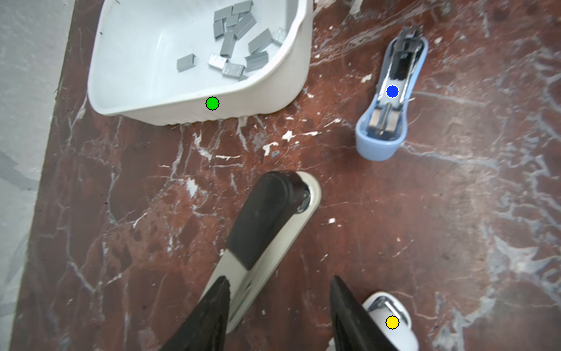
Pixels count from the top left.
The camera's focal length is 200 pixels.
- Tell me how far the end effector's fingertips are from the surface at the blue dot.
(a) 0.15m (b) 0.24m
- a
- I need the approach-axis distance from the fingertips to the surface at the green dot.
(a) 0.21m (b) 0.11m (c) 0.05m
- b
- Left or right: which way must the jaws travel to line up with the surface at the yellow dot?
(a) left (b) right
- b
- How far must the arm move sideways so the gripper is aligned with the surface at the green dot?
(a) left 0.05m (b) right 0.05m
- a
